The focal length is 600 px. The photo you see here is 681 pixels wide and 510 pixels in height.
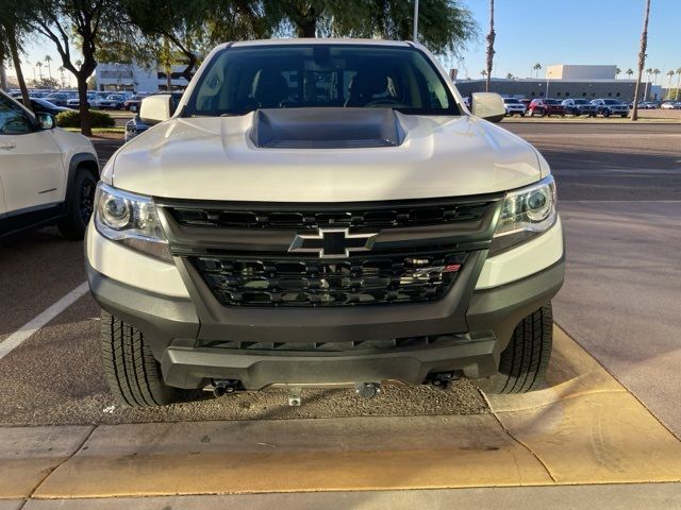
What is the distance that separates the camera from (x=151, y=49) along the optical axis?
22078 millimetres

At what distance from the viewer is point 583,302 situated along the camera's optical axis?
452cm

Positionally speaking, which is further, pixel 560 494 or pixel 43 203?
pixel 43 203

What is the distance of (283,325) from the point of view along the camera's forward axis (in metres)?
2.18

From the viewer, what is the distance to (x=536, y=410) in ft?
10.2

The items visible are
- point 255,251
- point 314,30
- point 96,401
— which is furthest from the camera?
point 314,30

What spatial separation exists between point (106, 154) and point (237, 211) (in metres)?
14.3

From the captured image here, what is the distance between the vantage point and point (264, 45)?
13.8 feet

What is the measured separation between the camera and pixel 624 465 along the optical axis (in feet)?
8.63

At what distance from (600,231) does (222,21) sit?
594 inches

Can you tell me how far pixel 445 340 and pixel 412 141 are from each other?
86cm

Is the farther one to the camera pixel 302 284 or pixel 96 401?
pixel 96 401

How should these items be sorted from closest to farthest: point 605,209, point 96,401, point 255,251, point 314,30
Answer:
point 255,251, point 96,401, point 605,209, point 314,30

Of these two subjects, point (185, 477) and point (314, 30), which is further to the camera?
point (314, 30)

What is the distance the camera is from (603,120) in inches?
1706

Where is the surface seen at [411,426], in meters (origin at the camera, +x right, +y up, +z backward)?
(0.35, -0.86, -2.98)

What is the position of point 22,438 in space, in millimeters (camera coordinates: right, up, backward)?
(-1522, -879, -2869)

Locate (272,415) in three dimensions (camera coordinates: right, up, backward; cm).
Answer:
(-35, -83, -310)

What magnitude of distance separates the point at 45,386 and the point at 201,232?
1.79 meters

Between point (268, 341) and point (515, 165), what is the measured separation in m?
1.21

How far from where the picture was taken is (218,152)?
7.85 ft

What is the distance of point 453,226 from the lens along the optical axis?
7.40 feet

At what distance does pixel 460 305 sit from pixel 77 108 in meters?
50.1
